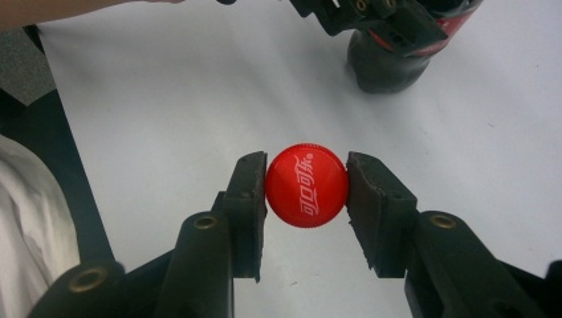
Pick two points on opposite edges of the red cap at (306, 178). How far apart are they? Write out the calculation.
Real size ≈ 2.9 cm
Edge pixels: (306, 143), (306, 227)
Size in pixels = 227 - 143 = 84 px
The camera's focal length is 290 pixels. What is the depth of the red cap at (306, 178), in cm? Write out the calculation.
Depth = focal length * real size / size in pixels = 290 * 2.9 / 84 = 10.0 cm
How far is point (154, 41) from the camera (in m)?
0.28
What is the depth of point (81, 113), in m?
0.26
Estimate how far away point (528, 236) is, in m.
0.21
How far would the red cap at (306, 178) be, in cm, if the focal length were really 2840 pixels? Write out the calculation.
Depth = focal length * real size / size in pixels = 2840 * 2.9 / 84 = 98.0 cm
